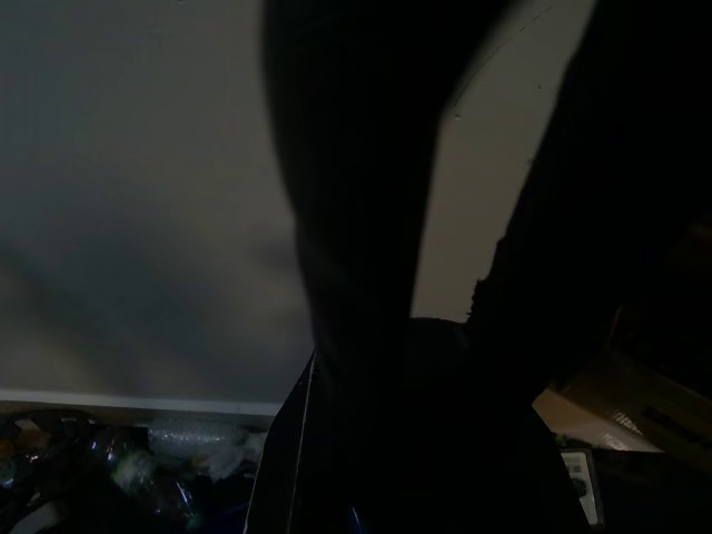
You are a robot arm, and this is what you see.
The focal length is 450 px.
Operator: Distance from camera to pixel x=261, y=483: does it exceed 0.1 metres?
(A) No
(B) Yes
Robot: (A)
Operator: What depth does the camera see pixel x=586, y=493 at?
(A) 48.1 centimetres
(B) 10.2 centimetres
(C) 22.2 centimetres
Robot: (A)
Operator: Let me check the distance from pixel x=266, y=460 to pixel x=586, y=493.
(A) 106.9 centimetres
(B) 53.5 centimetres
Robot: (B)
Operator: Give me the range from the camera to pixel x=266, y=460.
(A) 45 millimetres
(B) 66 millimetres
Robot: (B)
